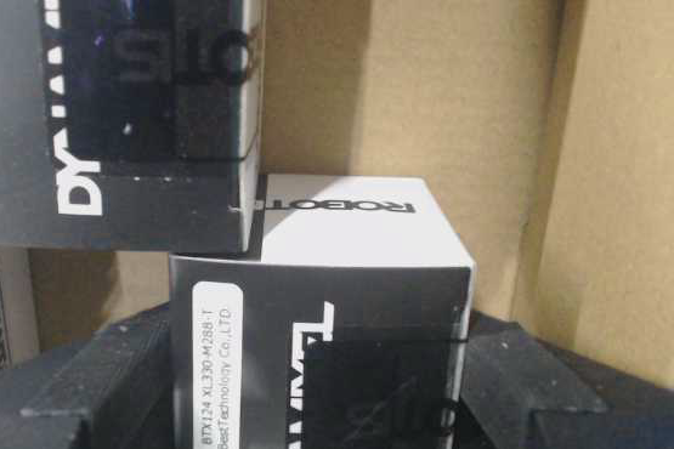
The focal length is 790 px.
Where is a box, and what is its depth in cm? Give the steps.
Position in the image: (318, 340)
Opposite edges: (174, 359), (462, 359)
Span in the image = 462 - 174 = 288 px
Actual span ≈ 5.2 cm
Distance from the camera = focal length × actual span / span in the image = 790 × 5.2 / 288 = 14.3 cm
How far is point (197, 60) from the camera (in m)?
0.108
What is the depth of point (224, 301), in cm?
14.0
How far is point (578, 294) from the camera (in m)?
0.143
